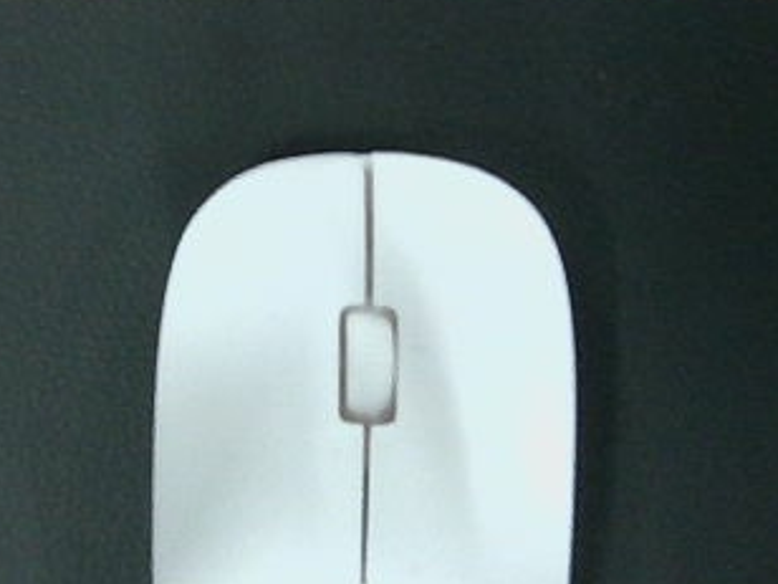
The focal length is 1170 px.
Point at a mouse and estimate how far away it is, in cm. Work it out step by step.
Location: (365, 372)
Endpoints: (152, 513), (572, 513)
Apparent size = 572 - 152 = 420 px
Physical size ≈ 6.0 cm
Depth = focal length × physical size / apparent size = 1170 × 6.0 / 420 = 16.7 cm
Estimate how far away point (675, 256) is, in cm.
17.8
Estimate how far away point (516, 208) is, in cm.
16.2
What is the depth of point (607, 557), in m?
0.187
